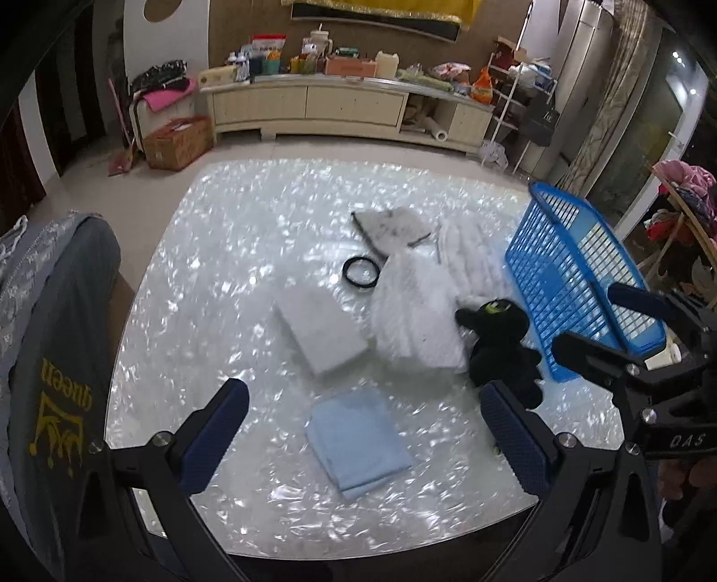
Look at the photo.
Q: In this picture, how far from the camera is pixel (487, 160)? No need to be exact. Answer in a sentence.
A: Pixel (487, 160) has a depth from the camera of 163 cm.
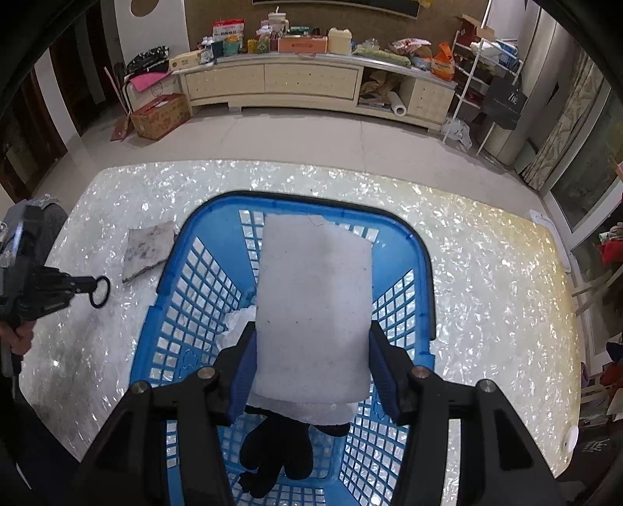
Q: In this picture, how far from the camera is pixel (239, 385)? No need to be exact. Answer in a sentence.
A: Pixel (239, 385) has a depth from the camera of 7 cm.
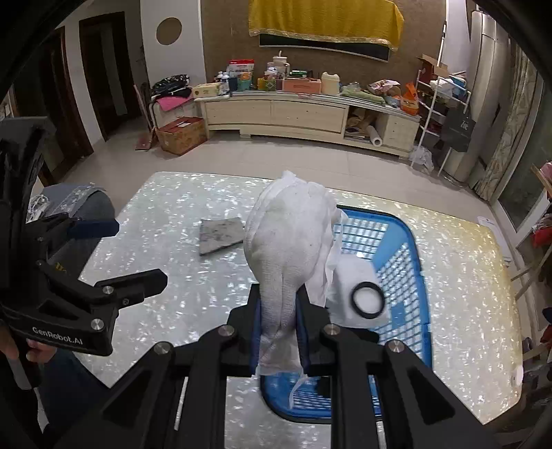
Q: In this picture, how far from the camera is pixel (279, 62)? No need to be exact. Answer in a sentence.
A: Pixel (279, 62) has a depth from the camera of 118 cm.
